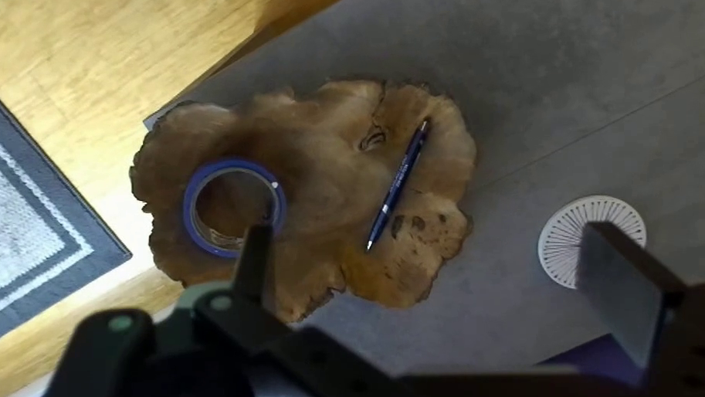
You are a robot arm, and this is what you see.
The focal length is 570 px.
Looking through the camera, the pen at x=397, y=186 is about 52.4 cm away.
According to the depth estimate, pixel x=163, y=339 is 11.1 cm from the camera.
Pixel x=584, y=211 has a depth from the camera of 57.2 cm.
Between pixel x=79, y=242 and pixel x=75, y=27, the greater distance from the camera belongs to pixel x=79, y=242.
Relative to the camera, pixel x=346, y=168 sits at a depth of 53.8 cm.
